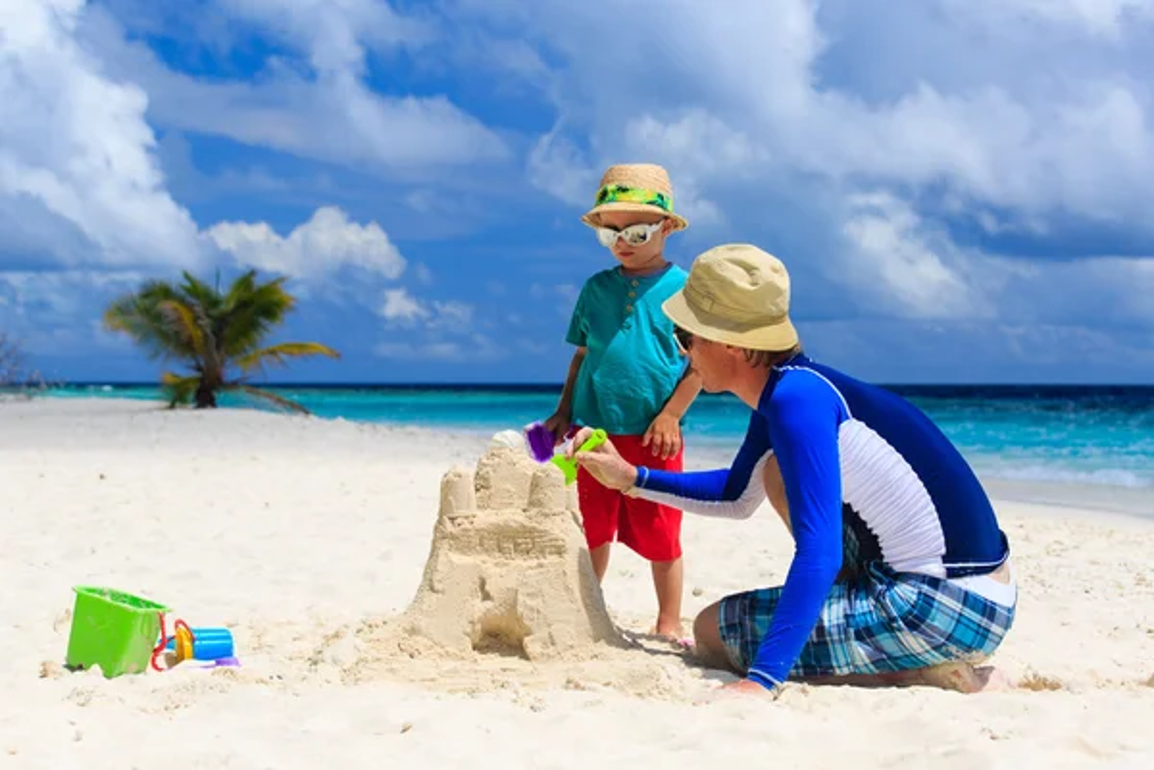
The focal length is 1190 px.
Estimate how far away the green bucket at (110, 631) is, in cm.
359.4
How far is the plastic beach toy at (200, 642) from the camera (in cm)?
372.9
